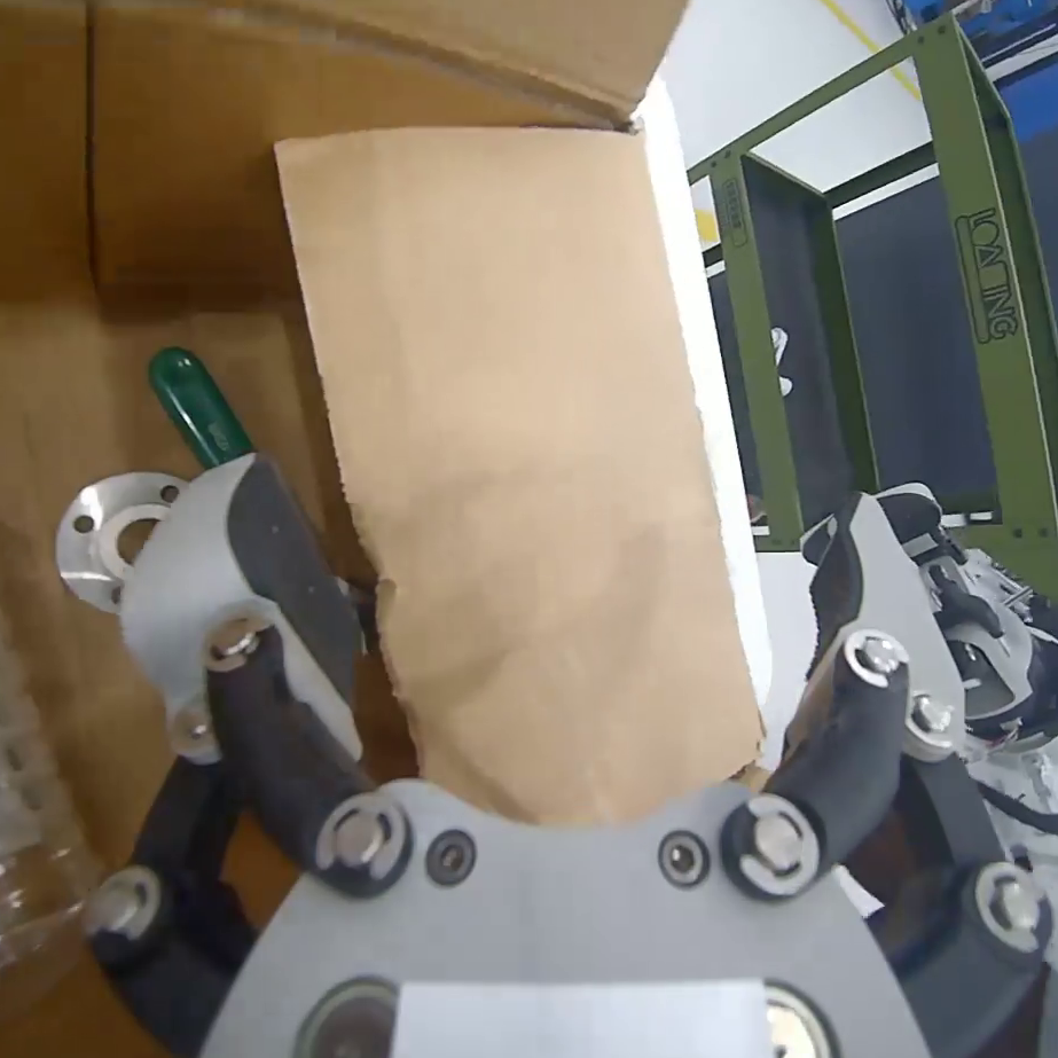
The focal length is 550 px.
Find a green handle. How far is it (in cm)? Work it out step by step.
Pixel: (196, 420)
Edges: (172, 422), (221, 391)
Apparent span = √((221 - 172)² + (422 - 391)²) = 58 px
Real span ≈ 2.2 cm
Distance = focal length · real span / apparent span = 550 · 2.2 / 58 = 20.9 cm
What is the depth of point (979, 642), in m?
0.249
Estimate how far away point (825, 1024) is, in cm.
5.0
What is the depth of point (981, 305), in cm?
64.8
